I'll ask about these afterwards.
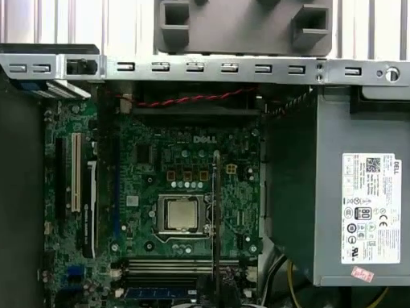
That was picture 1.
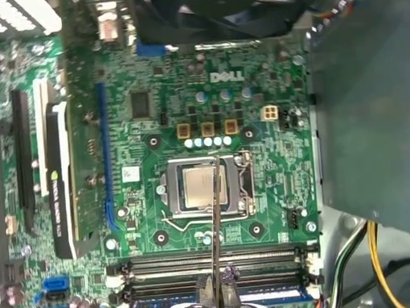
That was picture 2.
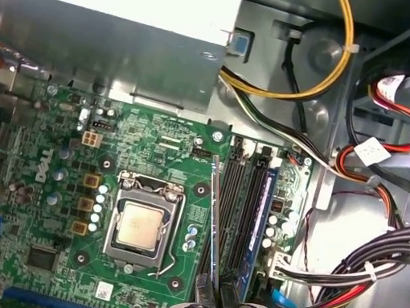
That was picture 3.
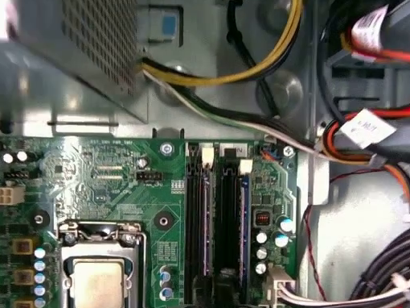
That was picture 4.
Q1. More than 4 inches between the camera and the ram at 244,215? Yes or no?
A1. yes

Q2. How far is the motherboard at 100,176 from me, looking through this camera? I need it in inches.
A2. 7 inches

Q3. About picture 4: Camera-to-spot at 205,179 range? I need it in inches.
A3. 7 inches

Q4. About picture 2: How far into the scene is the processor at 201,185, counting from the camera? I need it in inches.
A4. 10 inches

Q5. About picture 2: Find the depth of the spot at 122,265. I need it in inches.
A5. 9 inches

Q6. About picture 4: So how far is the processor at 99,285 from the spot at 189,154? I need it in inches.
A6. 4 inches

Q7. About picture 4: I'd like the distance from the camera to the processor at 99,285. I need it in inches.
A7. 7 inches

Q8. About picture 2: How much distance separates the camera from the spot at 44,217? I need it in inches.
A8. 10 inches

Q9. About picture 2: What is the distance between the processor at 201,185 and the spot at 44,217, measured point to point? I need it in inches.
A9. 5 inches

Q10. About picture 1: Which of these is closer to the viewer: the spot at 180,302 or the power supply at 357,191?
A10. the power supply at 357,191

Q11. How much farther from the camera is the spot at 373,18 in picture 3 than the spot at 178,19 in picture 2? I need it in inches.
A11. 2 inches

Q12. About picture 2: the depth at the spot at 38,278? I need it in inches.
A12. 9 inches

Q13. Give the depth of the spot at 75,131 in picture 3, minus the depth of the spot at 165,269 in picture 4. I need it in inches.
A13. 2 inches

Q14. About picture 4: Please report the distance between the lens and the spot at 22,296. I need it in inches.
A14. 7 inches

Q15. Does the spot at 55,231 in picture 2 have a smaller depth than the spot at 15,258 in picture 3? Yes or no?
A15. yes

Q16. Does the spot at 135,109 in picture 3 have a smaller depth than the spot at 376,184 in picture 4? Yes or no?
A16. no

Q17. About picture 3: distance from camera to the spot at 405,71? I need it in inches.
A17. 8 inches

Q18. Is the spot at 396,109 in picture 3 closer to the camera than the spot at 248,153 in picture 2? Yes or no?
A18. yes

